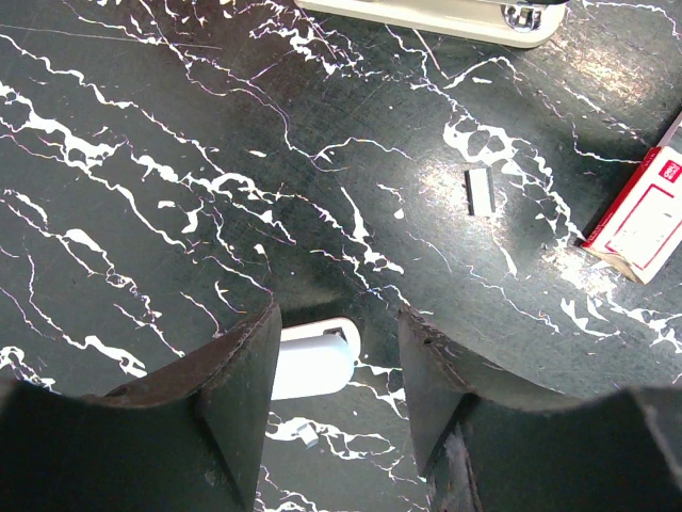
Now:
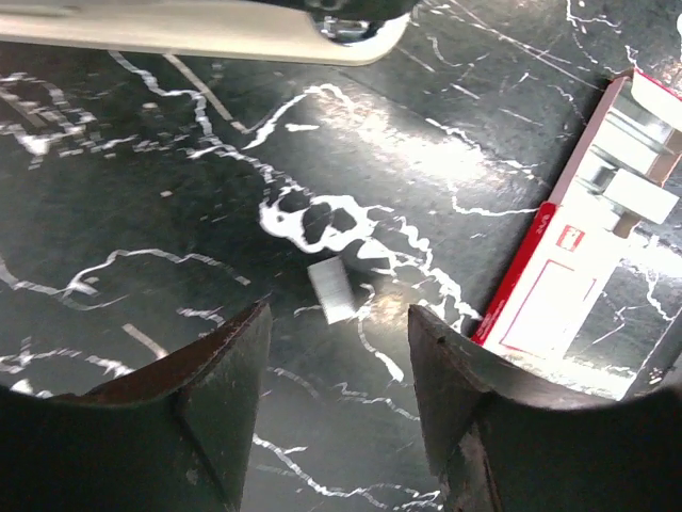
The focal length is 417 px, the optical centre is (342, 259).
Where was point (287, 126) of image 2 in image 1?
[472, 78]
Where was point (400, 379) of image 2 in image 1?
[514, 273]
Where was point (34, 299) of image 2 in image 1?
[298, 157]
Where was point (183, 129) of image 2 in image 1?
[411, 71]
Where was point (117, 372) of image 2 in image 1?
[327, 218]
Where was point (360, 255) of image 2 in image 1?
[503, 170]
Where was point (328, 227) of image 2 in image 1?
[485, 147]
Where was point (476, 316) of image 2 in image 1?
[580, 235]
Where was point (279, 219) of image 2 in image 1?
[455, 135]
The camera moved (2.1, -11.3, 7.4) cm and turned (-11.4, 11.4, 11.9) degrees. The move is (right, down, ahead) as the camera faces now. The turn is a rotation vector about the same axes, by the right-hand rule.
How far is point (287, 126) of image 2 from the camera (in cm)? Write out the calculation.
Same point in image 1: (472, 78)
Lens distortion: small
Corrected for the turn = (472, 78) rotated by (11.4, -11.4, -11.9) degrees = (344, -40)
Parallax in y = -40 - 126 = -166 px
Pixels from centre = -40 - 259 = -299 px
Depth = (focal length * move down - pixels from centre * move ahead) / parallax = (417 * (-11.3) - (-299) * 7.4) / (-166) = (-4712.1 - (-2212.6)) / (-166) = -2499.5 / (-166) = 15.1 cm
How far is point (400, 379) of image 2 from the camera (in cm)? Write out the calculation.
Same point in image 1: (514, 273)
Lens distortion: small
Corrected for the turn = (514, 273) rotated by (11.4, -11.4, -11.9) degrees = (417, 165)
Parallax in y = 165 - 379 = -214 px
Pixels from centre = 165 - 259 = -94 px
Depth = (focal length * move down - pixels from centre * move ahead) / parallax = (417 * (-11.3) - (-94) * 7.4) / (-214) = (-4712.1 - (-695.6)) / (-214) = -4016.5 / (-214) = 18.8 cm
